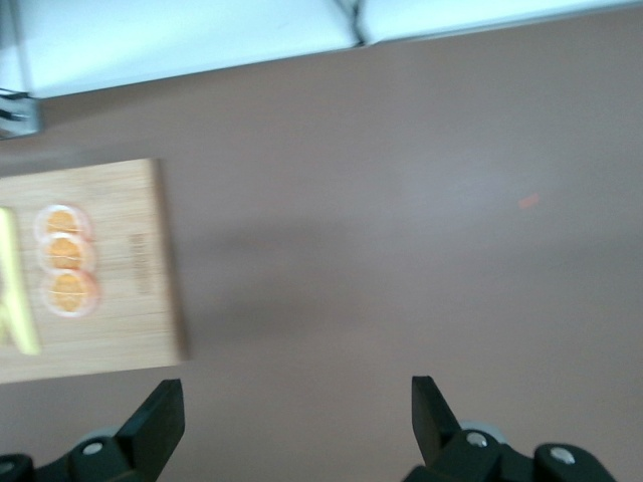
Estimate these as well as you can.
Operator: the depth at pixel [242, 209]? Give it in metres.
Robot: ~0.446 metres
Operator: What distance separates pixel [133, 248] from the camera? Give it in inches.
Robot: ~17.5 inches
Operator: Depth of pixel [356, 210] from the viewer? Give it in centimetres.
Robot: ~43.9 centimetres
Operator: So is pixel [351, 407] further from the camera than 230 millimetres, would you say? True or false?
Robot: True
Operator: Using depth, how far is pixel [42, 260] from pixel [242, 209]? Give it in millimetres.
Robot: ~238 millimetres
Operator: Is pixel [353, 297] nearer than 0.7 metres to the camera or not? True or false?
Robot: True
